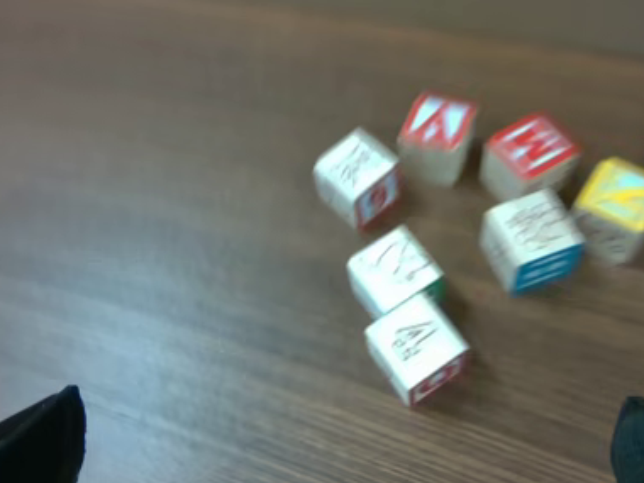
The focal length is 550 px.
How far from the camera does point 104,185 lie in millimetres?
326

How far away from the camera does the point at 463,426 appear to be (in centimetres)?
22.7

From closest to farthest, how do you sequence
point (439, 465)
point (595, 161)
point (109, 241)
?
1. point (439, 465)
2. point (595, 161)
3. point (109, 241)

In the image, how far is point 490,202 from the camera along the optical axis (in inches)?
10.91

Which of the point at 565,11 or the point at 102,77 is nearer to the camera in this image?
the point at 565,11

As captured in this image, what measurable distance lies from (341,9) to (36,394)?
291 millimetres

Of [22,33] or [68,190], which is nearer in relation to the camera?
[68,190]

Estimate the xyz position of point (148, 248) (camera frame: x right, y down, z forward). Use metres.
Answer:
(-0.092, 0.003, 0.298)

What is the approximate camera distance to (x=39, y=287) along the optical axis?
29.7cm

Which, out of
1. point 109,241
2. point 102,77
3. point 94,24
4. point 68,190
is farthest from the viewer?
point 94,24

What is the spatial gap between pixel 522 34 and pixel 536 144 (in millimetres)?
114

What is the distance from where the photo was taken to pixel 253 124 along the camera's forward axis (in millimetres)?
332

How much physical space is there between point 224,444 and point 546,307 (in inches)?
6.08

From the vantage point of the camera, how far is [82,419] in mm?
99

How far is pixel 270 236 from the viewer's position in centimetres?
28.9

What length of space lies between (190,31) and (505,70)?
0.218 m

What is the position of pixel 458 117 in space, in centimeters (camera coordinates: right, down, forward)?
(6.8, -6.2, 27.0)

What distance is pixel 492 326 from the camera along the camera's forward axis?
24.6cm

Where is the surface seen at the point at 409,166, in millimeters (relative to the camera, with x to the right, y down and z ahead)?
(46, -39, 284)

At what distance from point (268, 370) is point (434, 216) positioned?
111mm

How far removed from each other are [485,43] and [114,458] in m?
0.306

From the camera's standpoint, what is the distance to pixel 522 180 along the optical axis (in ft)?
0.808

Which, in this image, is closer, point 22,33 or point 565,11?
point 565,11
